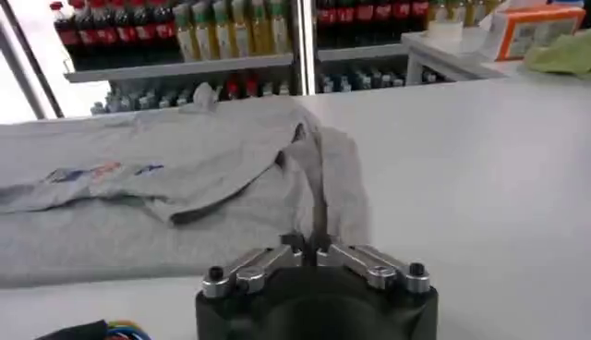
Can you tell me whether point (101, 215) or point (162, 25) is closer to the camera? point (101, 215)
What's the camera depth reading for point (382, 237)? 23.0 cm
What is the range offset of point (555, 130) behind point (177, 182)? 6.3 cm
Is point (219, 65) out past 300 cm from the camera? no
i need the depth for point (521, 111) 41.6 cm
